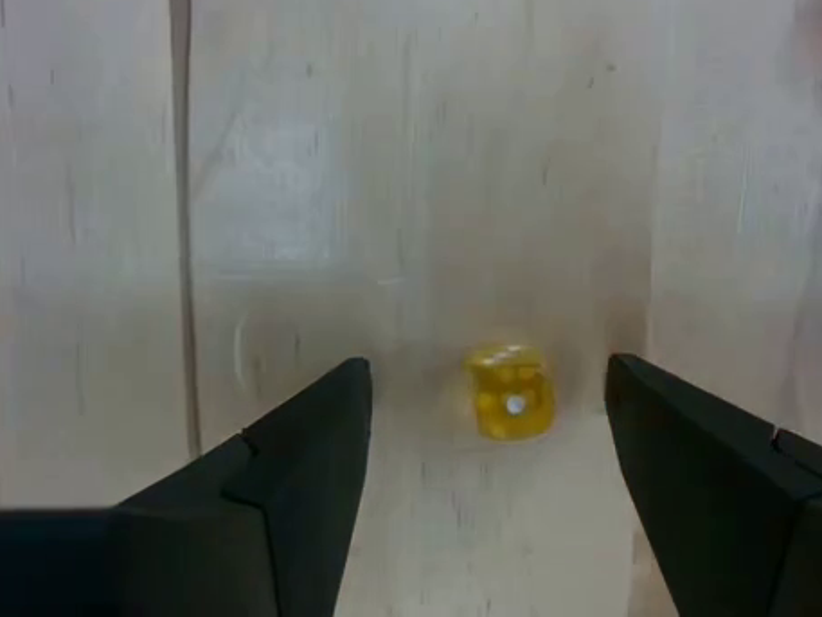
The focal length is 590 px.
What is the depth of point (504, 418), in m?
0.11
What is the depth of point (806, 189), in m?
0.12
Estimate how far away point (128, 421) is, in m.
0.11
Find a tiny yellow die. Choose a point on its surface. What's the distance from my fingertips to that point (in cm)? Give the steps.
Where the fingertips would meet: at (504, 389), depth: about 10.9 cm
Tiny yellow die: at (506, 393), depth: about 11.0 cm
Ahead = object depth - fingertip depth = 11.0 - 10.9 = 0.1 cm
Right of the fingertips: about 0.1 cm
Down from the fingertips: about 0.1 cm
Straight-line distance = sqrt(ahead^2 + right^2 + down^2) = sqrt(0.1^2 + 0.1^2 + 0.1^2) = 0.2 cm
